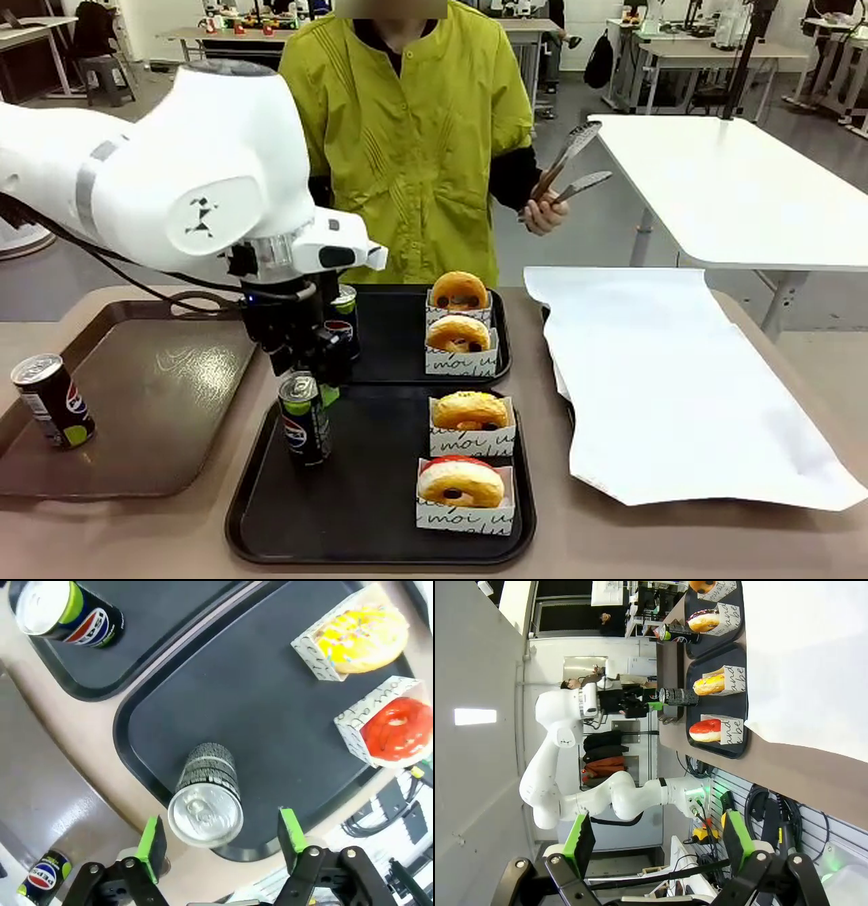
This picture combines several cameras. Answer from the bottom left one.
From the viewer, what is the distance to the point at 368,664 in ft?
0.52

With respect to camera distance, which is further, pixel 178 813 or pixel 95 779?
pixel 95 779

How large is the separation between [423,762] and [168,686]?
0.53m

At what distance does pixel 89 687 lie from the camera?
245 millimetres

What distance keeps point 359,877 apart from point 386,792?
477mm

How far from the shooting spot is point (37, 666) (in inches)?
9.34

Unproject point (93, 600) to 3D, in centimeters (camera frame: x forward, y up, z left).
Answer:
(15.2, 11.6, 9.7)

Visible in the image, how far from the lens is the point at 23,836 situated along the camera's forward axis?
312 mm

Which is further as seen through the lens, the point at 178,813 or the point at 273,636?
the point at 273,636

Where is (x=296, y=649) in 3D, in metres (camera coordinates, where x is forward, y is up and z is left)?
(0.231, 0.101, -0.083)

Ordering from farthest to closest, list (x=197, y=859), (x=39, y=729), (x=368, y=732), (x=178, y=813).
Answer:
1. (x=197, y=859)
2. (x=39, y=729)
3. (x=368, y=732)
4. (x=178, y=813)

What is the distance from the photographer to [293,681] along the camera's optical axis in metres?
0.24

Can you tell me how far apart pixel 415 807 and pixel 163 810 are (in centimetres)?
59.6

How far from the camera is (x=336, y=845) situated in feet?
1.61

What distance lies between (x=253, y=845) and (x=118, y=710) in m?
0.24

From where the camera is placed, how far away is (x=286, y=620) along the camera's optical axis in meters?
0.23

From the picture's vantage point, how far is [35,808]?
0.29 m

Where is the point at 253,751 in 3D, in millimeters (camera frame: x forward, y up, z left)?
(267, -6, -41)

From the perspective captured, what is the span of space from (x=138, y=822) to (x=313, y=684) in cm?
26.7

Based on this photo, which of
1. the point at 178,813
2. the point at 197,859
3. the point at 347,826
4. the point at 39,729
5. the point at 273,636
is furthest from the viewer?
the point at 347,826

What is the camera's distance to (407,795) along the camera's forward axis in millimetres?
454

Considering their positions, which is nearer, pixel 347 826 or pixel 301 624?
pixel 301 624

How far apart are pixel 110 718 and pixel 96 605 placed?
13.1 centimetres
